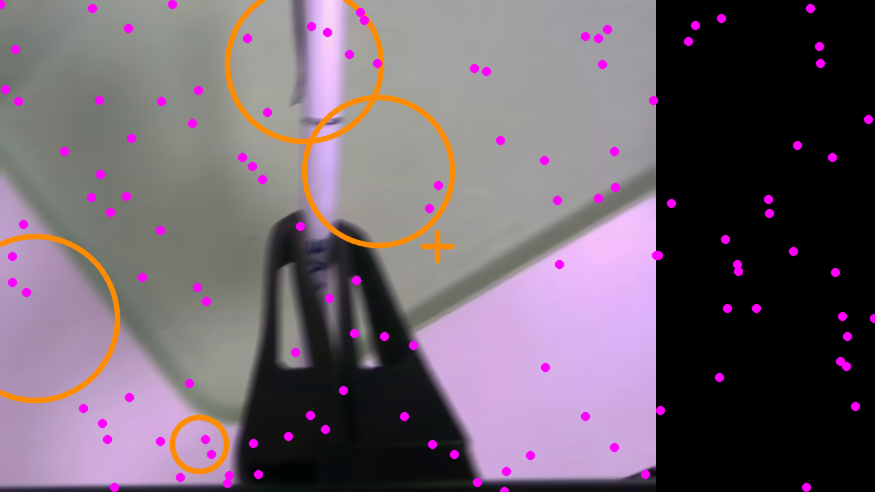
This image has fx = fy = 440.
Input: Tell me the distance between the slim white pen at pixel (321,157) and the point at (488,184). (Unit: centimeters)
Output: Close to 14.2 cm.
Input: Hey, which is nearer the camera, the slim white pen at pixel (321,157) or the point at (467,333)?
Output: The slim white pen at pixel (321,157) is in front.
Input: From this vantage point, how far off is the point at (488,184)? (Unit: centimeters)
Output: It's 22.3 cm away.
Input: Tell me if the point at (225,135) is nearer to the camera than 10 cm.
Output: No.
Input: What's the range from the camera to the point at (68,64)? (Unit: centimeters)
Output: Roughly 22.2 cm.
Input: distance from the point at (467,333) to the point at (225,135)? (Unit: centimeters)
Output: Around 16.7 cm, point to point.
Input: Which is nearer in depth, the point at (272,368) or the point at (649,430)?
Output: The point at (272,368) is nearer the lens.
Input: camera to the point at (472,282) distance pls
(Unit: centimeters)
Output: Roughly 23.3 cm from the viewpoint.
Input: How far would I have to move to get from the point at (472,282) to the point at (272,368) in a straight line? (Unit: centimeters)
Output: About 17.6 cm.
